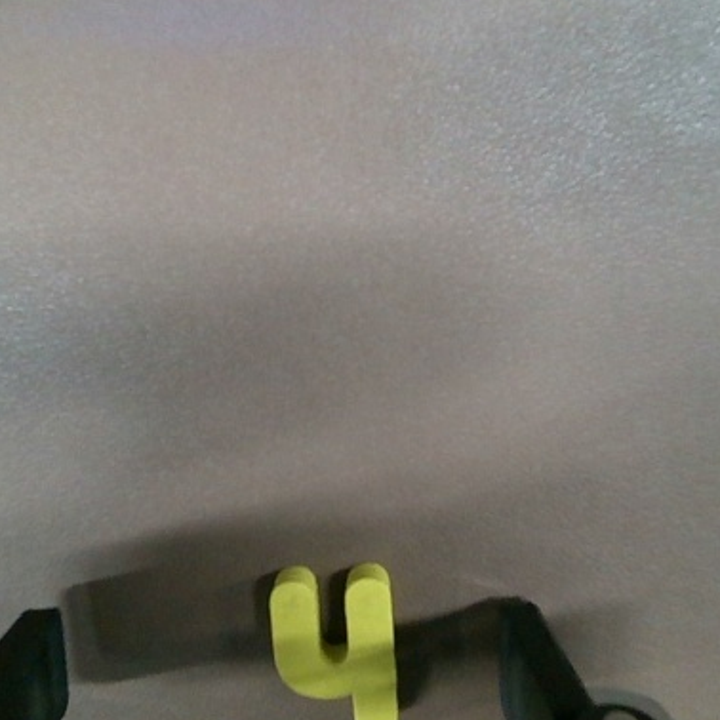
The side of the gripper that the small yellow letter is on is the right.
